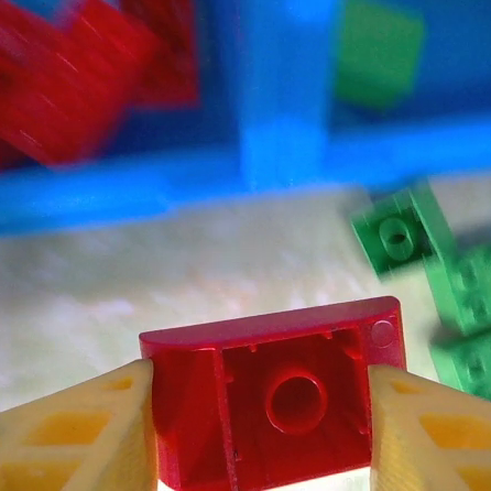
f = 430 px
Prompt: I want to know how far the small red hollow plastic brick near (61,116) is from the small green cube brick near (381,40). Answer in a sentence.
Response: That's roughly 5 inches.

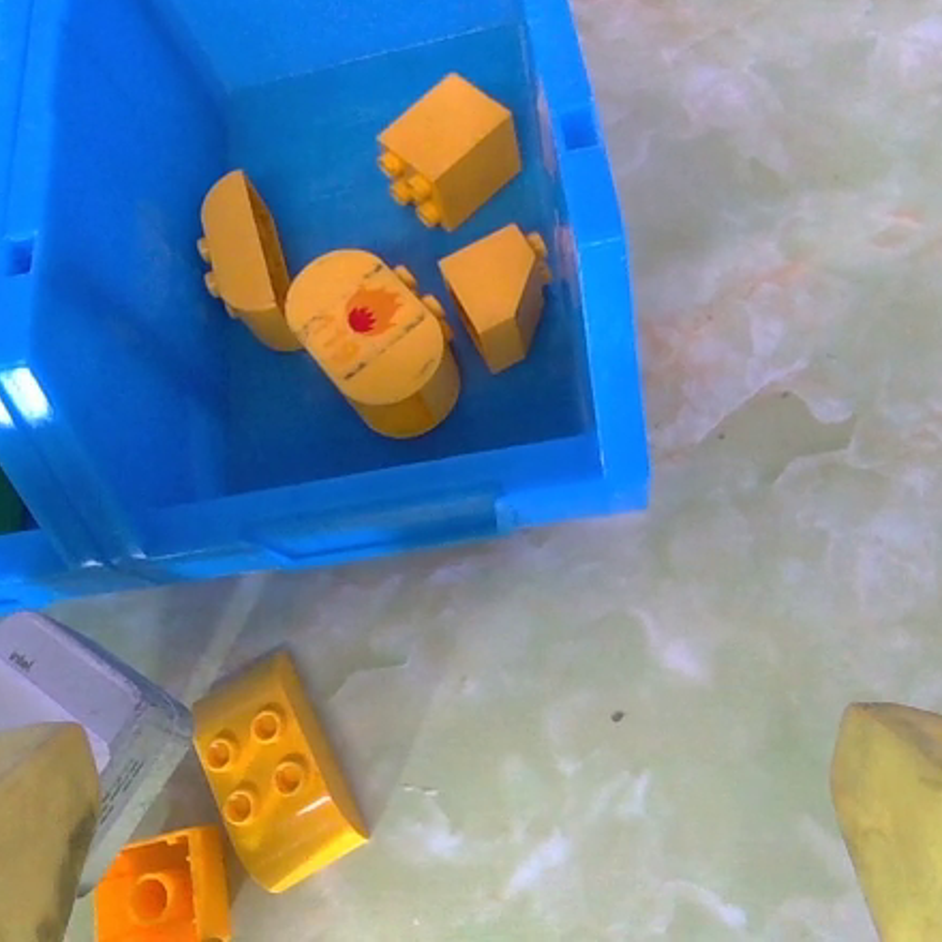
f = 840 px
Prompt: I want to know how far the yellow lego near (448,155) is from the yellow-orange lego near (285,803). Answer in a sentence.
Response: That's roughly 8 inches.

